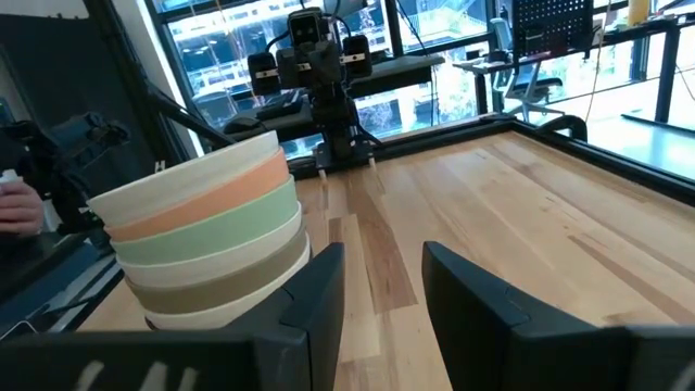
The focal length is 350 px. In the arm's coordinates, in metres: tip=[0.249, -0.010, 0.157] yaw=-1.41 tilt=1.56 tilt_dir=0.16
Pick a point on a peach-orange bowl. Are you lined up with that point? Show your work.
Peach-orange bowl: pixel (256, 183)
Going straight down, the gripper lands: below the picture
Offset right in the picture ≈ -0.083 m
Offset up in the picture ≈ 0.143 m
Picture right, in the arm's axes = (cos(yaw), sin(yaw)) = (cos(-1.41), sin(-1.41)) = (0.160, -0.987)
Picture up, in the arm's axes = (-sin(yaw), cos(yaw)) = (0.987, 0.160)
Move = offset right × picture right + offset up × picture up = -0.083 × (0.160, -0.987) + 0.143 × (0.987, 0.160) = (0.128, 0.105) m
Target = tip + move = (0.249, -0.010) + (0.128, 0.105) = (0.377, 0.095) m
Length of the move = √(0.128² + 0.105²) = 0.166 m
Lined up (within 0.02 m)? 0.166 ≥ 0.02, so no
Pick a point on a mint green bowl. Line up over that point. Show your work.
Mint green bowl: pixel (247, 222)
Going straight down, the gripper lands: below the picture
Offset right in the picture ≈ -0.094 m
Offset up in the picture ≈ 0.129 m
Picture right, in the arm's axes = (cos(yaw), sin(yaw)) = (cos(-1.41), sin(-1.41)) = (0.160, -0.987)
Picture up, in the arm's axes = (-sin(yaw), cos(yaw)) = (0.987, 0.160)
Move = offset right × picture right + offset up × picture up = -0.094 × (0.160, -0.987) + 0.129 × (0.987, 0.160) = (0.112, 0.113) m
Target = tip + move = (0.249, -0.010) + (0.112, 0.113) = (0.361, 0.103) m
Length of the move = √(0.112² + 0.113²) = 0.159 m
Lined up to begin with (within 0.02 m)? 0.159 ≥ 0.02, so no
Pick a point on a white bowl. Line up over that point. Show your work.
White bowl: pixel (158, 191)
Going straight down, the gripper lands: below the picture
Offset right in the picture ≈ -0.135 m
Offset up in the picture ≈ 0.111 m
Picture right, in the arm's axes = (cos(yaw), sin(yaw)) = (cos(-1.41), sin(-1.41)) = (0.160, -0.987)
Picture up, in the arm's axes = (-sin(yaw), cos(yaw)) = (0.987, 0.160)
Move = offset right × picture right + offset up × picture up = -0.135 × (0.160, -0.987) + 0.111 × (0.987, 0.160) = (0.088, 0.151) m
Target = tip + move = (0.249, -0.010) + (0.088, 0.151) = (0.337, 0.141) m
Length of the move = √(0.088² + 0.151²) = 0.175 m
Lined up to begin with (within 0.02 m)? 0.175 ≥ 0.02, so no
